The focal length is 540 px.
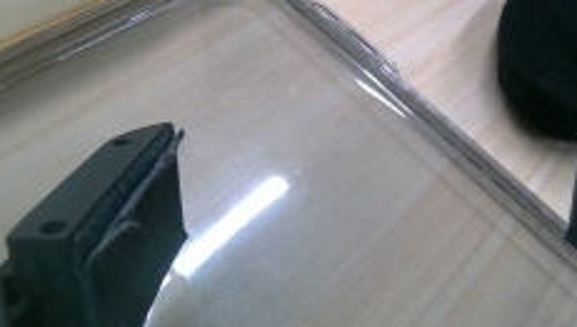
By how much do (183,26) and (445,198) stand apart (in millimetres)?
101

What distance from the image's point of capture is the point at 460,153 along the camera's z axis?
0.570 ft

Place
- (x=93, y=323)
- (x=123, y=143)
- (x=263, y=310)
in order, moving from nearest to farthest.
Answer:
(x=93, y=323), (x=123, y=143), (x=263, y=310)

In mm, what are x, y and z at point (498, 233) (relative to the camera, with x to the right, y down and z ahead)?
(64, 21, 162)

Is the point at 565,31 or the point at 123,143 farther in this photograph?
the point at 565,31

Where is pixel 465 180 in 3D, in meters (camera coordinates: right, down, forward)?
(0.056, 0.005, 0.169)

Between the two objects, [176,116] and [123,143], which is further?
[176,116]

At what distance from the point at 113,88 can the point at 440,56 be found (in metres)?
0.11

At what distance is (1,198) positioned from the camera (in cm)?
14.1

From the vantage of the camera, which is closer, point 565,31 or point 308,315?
point 308,315

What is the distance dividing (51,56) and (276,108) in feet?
0.22

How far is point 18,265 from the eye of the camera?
0.218 feet

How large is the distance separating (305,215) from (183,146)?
4.0 cm

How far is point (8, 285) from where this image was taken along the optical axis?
0.224 feet

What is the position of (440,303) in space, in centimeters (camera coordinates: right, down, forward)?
(4.2, 3.8, 14.9)

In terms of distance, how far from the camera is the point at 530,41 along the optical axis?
7.81 inches

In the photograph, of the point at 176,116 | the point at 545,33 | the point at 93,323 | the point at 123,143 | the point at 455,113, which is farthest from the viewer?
the point at 545,33

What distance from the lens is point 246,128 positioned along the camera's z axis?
0.16 meters

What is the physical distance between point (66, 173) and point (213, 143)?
40 mm

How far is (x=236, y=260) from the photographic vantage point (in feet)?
0.47

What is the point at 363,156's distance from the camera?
0.17 metres

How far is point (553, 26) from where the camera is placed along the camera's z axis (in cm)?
20.6

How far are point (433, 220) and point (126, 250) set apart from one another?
0.346ft
